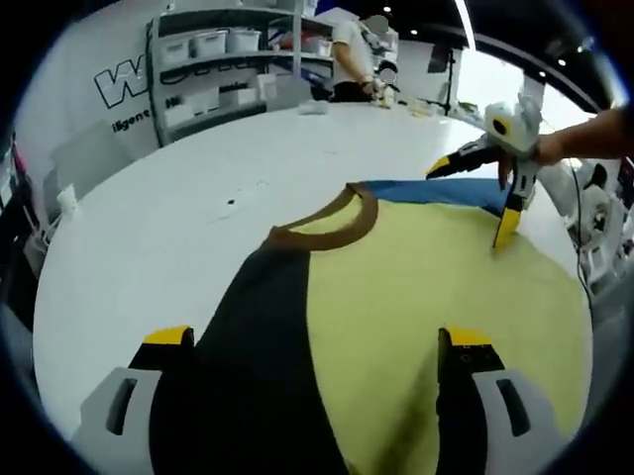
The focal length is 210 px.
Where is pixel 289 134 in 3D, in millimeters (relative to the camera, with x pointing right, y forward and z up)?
(-82, 503, 270)

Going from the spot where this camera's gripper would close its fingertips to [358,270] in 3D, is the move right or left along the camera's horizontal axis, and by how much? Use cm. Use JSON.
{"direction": "right", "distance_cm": 3.4}

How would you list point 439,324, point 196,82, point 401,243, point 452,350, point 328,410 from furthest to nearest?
point 196,82 → point 401,243 → point 439,324 → point 328,410 → point 452,350

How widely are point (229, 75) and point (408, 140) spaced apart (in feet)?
8.018

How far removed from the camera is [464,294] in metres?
0.153

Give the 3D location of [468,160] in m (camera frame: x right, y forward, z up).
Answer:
(0.220, 0.245, 0.114)

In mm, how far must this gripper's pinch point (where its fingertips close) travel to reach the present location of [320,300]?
30

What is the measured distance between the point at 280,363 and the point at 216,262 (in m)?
0.115

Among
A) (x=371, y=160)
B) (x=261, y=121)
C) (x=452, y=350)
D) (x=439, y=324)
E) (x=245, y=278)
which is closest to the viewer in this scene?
(x=452, y=350)

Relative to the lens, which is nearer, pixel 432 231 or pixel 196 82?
pixel 432 231

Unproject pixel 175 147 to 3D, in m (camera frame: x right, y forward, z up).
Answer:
(-0.462, 0.511, 0.284)

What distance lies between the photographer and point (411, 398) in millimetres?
96

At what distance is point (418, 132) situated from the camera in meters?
0.621

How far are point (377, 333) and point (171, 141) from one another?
7.475 feet

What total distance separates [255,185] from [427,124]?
91.4 centimetres

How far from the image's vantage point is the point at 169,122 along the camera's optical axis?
3.889 feet

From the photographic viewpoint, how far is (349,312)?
146 millimetres

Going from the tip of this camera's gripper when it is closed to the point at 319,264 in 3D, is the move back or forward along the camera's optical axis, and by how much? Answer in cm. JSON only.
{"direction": "forward", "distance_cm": 5.6}

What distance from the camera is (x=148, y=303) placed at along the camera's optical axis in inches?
5.56

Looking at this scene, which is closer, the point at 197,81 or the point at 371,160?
the point at 371,160

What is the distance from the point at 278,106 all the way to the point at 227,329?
6.587ft

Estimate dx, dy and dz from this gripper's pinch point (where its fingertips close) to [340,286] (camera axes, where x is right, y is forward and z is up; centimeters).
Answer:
(1.8, 3.9, 1.1)

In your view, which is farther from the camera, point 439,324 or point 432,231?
point 432,231

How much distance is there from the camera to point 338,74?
3.644ft

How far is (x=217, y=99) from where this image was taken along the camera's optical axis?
160.1 centimetres

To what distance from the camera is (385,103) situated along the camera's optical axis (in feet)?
3.514

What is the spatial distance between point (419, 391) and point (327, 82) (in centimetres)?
378.2
